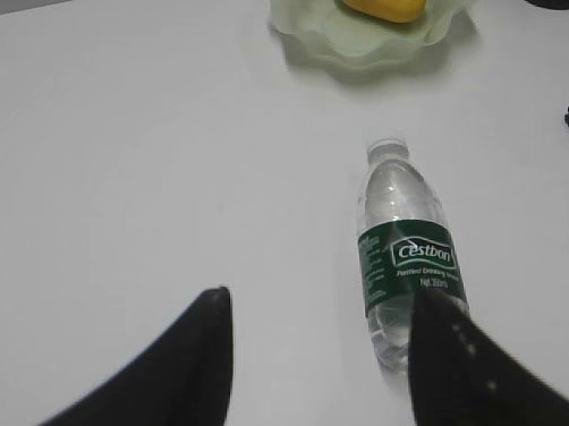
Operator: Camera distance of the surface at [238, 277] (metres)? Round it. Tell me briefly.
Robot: 0.40 metres or so.
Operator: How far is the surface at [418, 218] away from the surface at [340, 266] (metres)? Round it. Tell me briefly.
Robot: They're about 0.07 metres apart.
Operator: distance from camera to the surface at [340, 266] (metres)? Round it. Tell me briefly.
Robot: About 0.40 metres.
